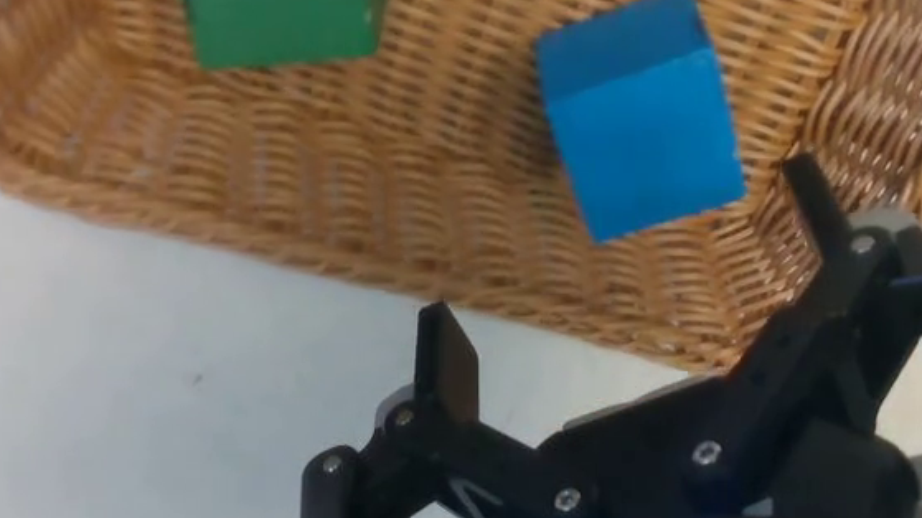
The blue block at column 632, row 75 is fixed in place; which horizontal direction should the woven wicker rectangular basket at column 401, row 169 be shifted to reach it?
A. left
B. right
B
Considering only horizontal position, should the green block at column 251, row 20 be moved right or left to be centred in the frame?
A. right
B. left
A
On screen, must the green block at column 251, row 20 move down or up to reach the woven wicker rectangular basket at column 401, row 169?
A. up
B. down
B
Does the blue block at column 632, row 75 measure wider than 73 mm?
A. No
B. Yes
A
